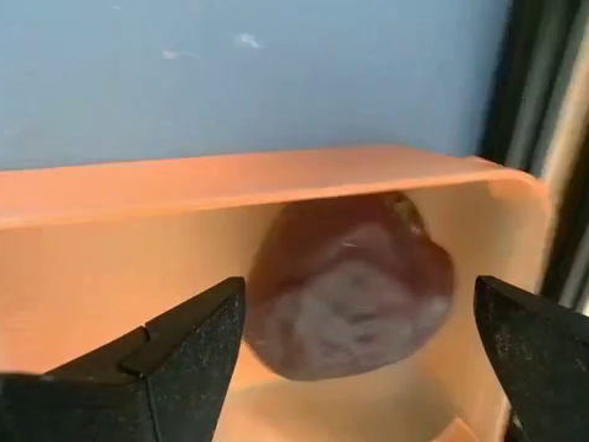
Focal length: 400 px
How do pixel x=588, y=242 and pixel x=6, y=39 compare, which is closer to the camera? pixel x=6, y=39
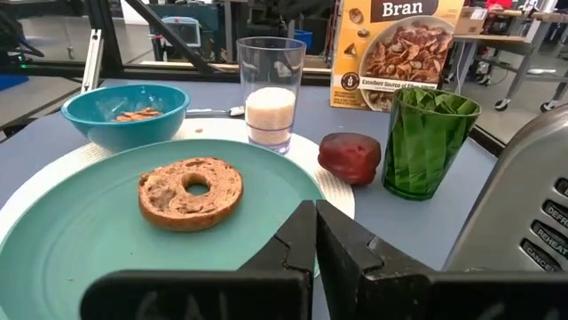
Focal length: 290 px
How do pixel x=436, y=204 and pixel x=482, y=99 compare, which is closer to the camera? pixel x=436, y=204
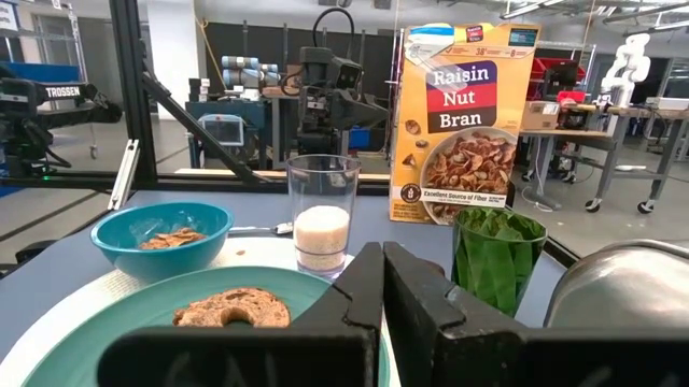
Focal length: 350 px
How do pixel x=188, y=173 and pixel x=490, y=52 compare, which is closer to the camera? pixel x=490, y=52
